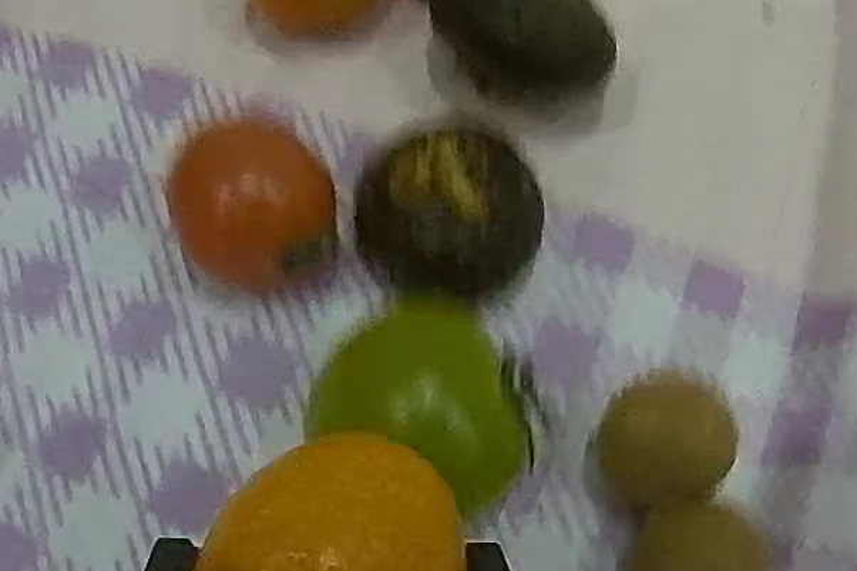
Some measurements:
relative to the green fruit at x=417, y=379, is the small red tomato at x=251, y=192 left or right in the picture? Answer: left
Given a 4.9 centimeters finger opening, is the small red tomato at x=251, y=192 too wide? (Y/N) Answer: N
Tell me if the small red tomato at x=251, y=192 is up or down from the green fruit at x=417, y=379 in this photo. Answer: up
